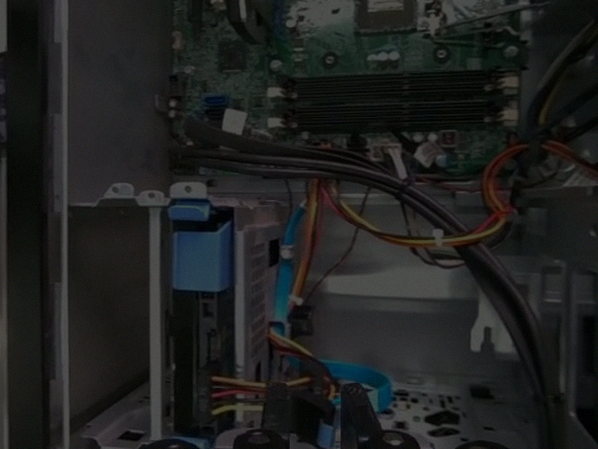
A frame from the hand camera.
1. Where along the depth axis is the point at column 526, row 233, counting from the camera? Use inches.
It's roughly 12.3 inches from the lens.
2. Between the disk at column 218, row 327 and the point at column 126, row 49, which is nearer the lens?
Looks like the disk at column 218, row 327.
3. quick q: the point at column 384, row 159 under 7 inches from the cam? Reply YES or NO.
NO
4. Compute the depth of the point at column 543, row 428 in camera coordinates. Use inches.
It's about 8.3 inches away.
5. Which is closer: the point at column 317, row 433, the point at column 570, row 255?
It looks like the point at column 317, row 433 is nearer.
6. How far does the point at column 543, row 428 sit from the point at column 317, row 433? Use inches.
Close to 4.6 inches.
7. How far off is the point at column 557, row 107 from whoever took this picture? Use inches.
12.4 inches, roughly.
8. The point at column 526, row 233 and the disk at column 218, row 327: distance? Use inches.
It comes to 8.1 inches.
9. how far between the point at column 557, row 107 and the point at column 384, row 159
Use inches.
I'd say 4.6 inches.
